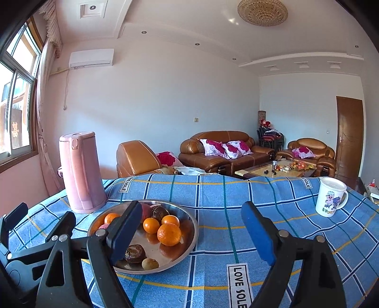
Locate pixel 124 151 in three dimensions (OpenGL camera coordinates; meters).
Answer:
(-0.672, 0.119, -1.365)

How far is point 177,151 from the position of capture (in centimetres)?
286.7

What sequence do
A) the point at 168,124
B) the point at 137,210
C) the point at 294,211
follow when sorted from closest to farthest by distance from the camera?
the point at 137,210 → the point at 294,211 → the point at 168,124

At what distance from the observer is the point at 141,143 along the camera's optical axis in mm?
1484

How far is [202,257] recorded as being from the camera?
8.84 inches

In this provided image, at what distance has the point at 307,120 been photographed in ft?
9.578

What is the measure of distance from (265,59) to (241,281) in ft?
14.141

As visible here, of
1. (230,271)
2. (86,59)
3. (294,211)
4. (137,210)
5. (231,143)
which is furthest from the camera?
(231,143)

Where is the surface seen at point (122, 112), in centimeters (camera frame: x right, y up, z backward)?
(-116.9, 85.9, -215.6)

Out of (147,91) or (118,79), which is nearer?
(118,79)

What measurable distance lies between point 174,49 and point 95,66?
1.647m

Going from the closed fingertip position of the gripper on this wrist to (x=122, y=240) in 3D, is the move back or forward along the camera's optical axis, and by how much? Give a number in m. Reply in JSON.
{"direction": "back", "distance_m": 0.053}

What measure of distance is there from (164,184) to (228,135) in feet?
9.755

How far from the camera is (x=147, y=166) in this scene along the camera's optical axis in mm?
1265

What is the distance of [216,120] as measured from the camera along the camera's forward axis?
128.86 inches

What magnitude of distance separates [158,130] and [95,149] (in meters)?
2.306

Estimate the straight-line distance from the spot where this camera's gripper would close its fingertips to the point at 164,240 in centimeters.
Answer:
16.7

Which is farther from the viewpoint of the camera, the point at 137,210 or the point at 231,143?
the point at 231,143

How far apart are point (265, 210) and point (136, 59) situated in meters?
2.896

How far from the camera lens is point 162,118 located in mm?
2573

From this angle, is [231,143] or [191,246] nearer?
[191,246]

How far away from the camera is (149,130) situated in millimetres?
2498

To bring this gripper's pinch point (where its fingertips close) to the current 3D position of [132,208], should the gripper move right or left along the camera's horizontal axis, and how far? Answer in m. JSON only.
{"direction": "left", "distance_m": 0.047}

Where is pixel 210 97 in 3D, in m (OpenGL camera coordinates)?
(0.438, 1.510, -3.073)

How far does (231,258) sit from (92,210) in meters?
0.392

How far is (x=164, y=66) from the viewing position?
234.3 centimetres

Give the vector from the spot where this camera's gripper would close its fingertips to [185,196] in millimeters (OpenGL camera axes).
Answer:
(-16, -61, -289)
